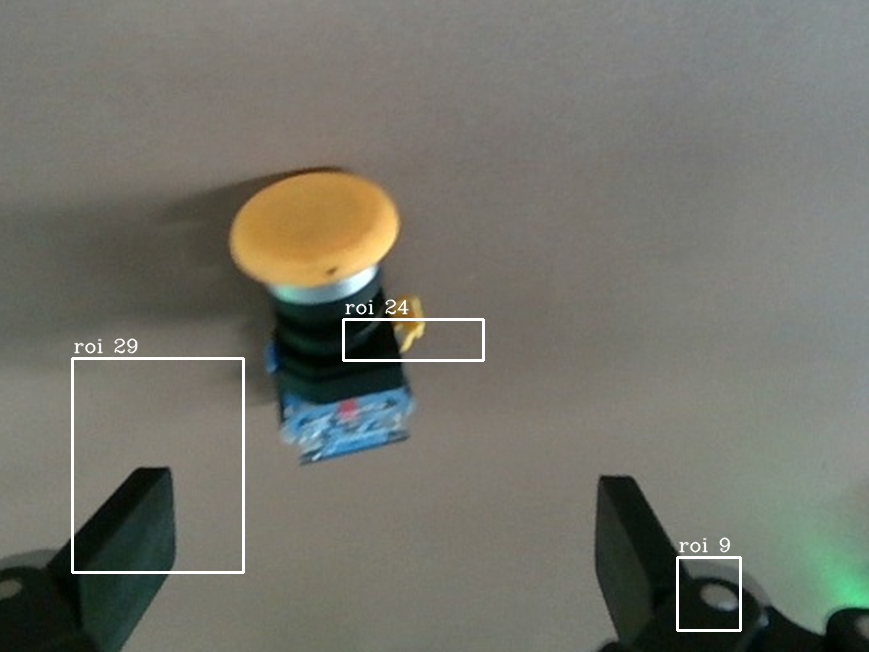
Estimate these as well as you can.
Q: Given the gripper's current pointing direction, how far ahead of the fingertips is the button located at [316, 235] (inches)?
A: approximately 0.3in
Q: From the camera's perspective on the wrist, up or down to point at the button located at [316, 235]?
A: up
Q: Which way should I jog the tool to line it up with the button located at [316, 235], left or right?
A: left
